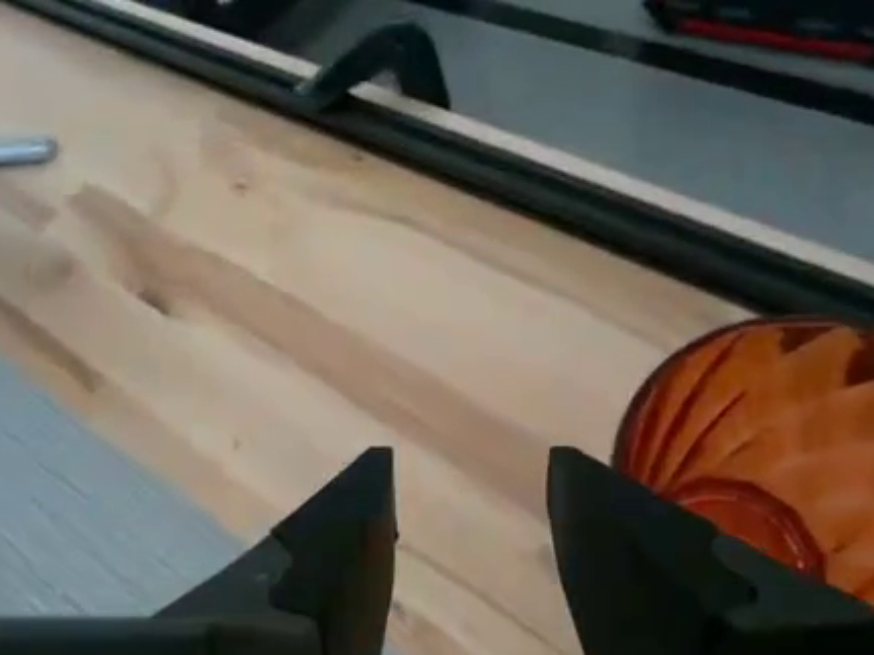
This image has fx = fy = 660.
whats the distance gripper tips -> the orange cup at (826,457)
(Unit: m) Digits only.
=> 0.156
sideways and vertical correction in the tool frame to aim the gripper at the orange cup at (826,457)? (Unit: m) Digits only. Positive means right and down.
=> (0.120, 0.044)
